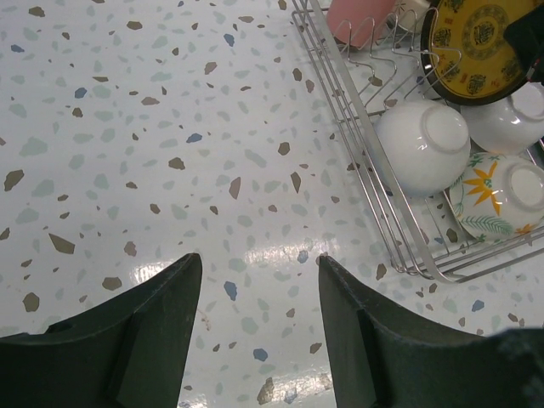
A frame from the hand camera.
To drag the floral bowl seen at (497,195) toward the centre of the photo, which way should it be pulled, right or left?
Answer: Left
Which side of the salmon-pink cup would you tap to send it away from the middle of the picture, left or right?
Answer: Left
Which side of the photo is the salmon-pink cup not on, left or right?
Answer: Left
